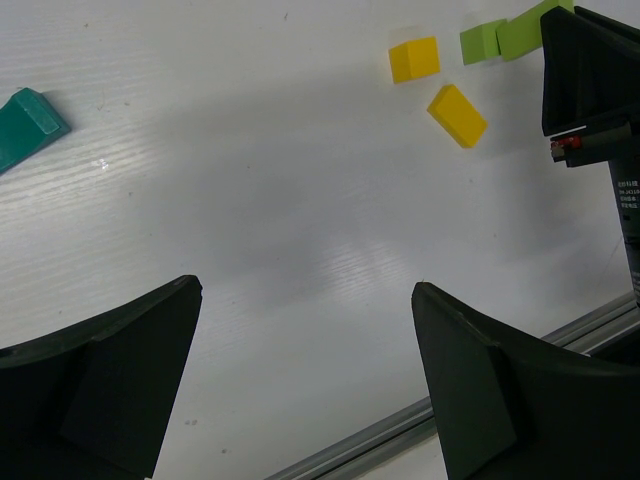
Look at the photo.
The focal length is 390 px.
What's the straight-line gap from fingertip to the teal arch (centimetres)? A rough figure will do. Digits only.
18
